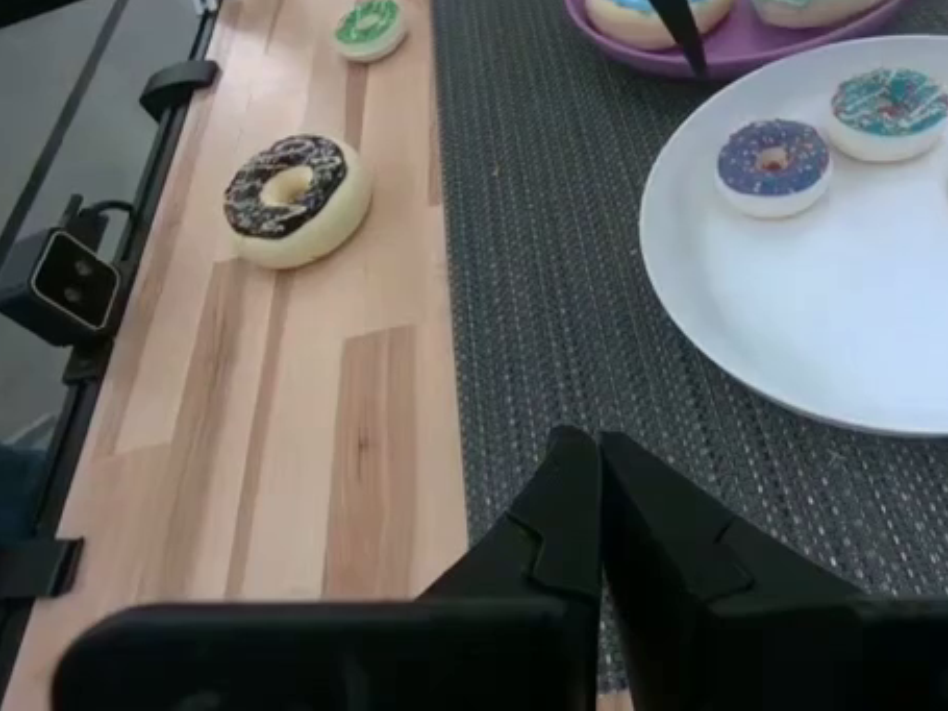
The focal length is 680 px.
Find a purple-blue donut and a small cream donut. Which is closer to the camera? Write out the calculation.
Purple-blue donut: at (786, 178), depth ≈ 28.3 cm
Small cream donut: at (301, 190), depth ≈ 35.9 cm
Comparison: 28.3 < 35.9
Answer: purple-blue donut
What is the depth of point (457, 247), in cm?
34.3
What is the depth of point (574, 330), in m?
0.298
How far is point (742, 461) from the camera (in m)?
0.248
